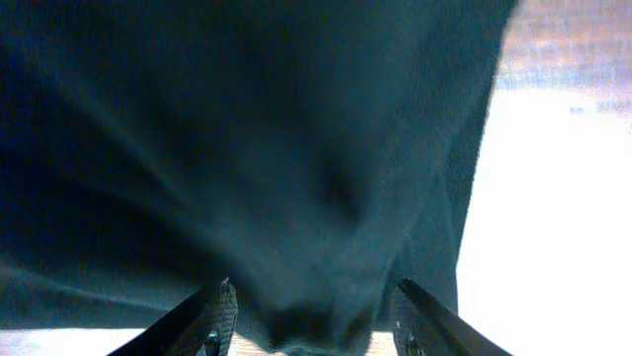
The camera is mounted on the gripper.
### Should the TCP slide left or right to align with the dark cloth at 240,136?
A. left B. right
A

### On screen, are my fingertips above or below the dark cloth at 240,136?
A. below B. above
A

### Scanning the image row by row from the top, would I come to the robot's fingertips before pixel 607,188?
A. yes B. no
B

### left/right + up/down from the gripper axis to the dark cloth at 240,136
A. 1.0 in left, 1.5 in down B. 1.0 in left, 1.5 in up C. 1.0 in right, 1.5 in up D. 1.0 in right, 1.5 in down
B

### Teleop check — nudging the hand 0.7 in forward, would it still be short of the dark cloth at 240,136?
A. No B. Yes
B

